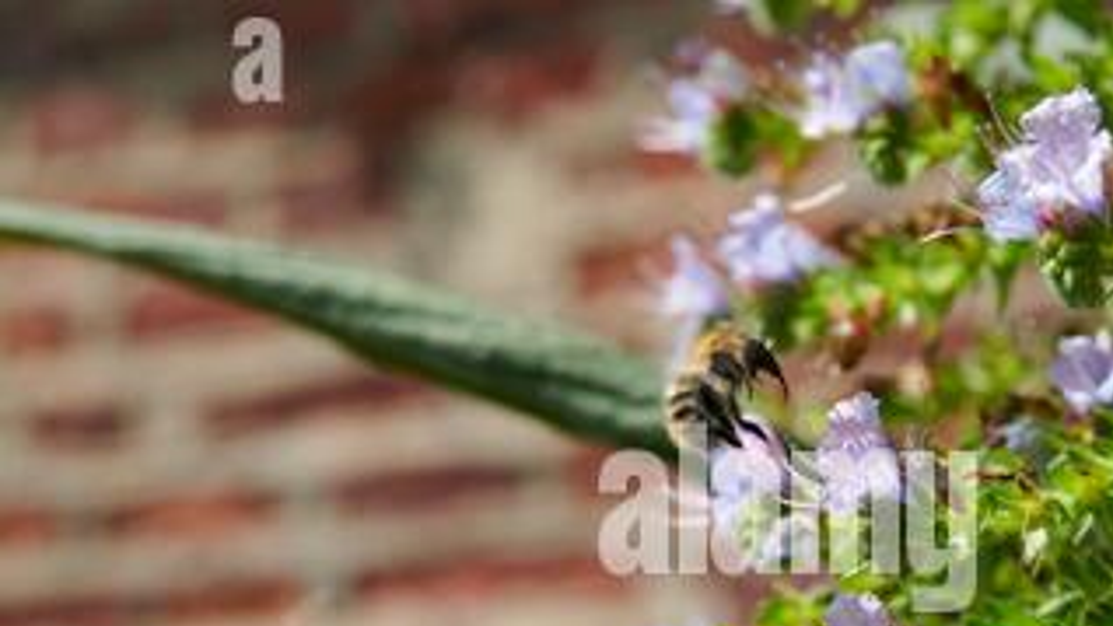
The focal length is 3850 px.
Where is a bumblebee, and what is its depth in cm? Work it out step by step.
Position in the image: (719, 386)
Opposite edges: (680, 445), (750, 337)
Size in pixels = sqrt((750 - 680)**2 + (445 - 337)**2) = 129 px
True size ~ 1.4 cm
Distance = focal length * true size / size in pixels = 3850 * 1.4 / 129 = 41.8 cm
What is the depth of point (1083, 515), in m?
0.372
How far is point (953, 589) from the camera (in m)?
0.383
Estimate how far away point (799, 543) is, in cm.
39.4
